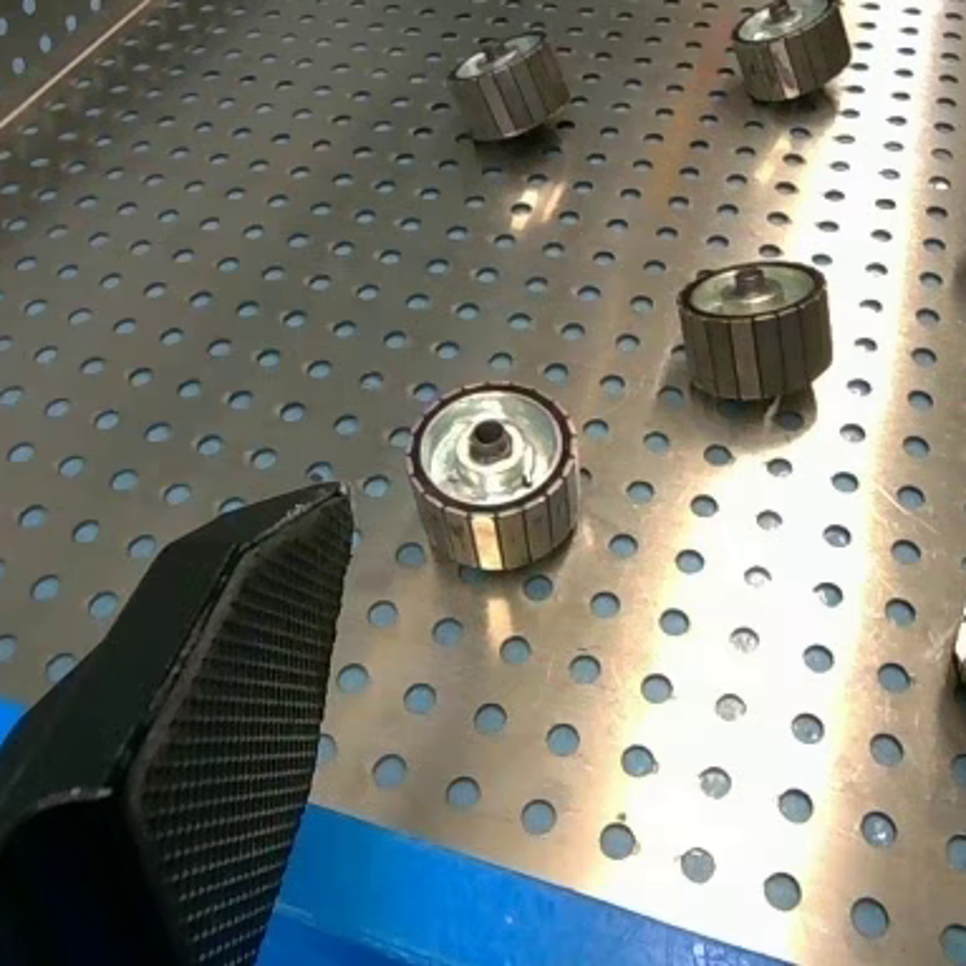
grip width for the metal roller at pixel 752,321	0.03 m
